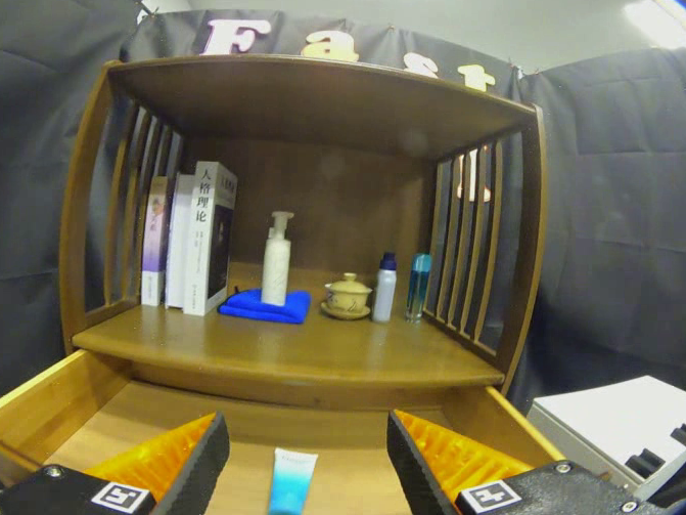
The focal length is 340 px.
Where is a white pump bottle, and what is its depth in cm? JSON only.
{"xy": [277, 246], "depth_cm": 55.2}
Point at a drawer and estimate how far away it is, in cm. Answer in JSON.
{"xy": [77, 415], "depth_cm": 29.4}
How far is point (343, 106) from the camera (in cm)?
40.3
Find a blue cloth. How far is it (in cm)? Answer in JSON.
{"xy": [244, 305], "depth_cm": 52.4}
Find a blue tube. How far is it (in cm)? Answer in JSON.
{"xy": [294, 464], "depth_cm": 30.5}
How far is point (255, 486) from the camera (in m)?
0.272
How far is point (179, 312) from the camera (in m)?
0.495
